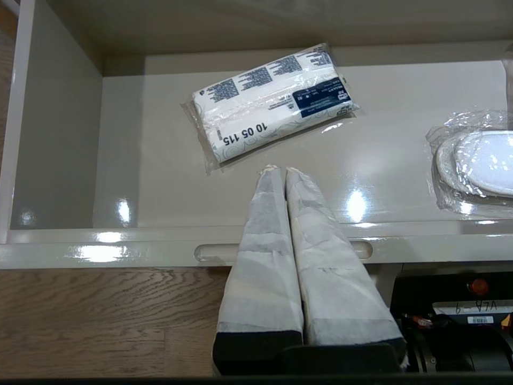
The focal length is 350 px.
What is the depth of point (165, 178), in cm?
46.3
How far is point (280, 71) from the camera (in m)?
0.449
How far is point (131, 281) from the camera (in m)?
0.832
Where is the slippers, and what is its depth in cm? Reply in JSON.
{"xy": [502, 165], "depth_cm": 42.1}
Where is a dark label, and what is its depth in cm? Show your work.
Pixel: (323, 98)
Edges: (297, 105), (344, 88)
Span in the image = sqrt((344 - 297)^2 + (105 - 88)^2) = 50 px
Real span ≈ 6.5 cm
Depth = focal length * real span / span in the image = 350 * 6.5 / 50 = 45.5 cm
